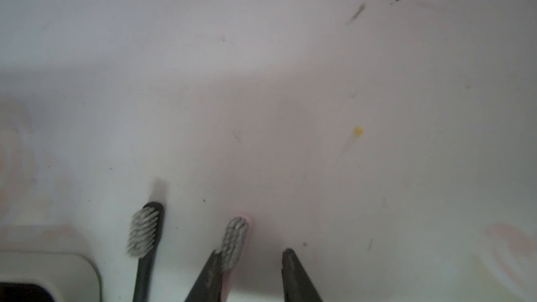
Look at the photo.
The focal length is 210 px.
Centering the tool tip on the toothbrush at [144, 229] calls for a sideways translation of 2.2 inches left.
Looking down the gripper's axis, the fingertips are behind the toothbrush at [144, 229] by 0.5 inches.
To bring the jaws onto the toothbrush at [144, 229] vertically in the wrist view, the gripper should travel 0.1 inches up.
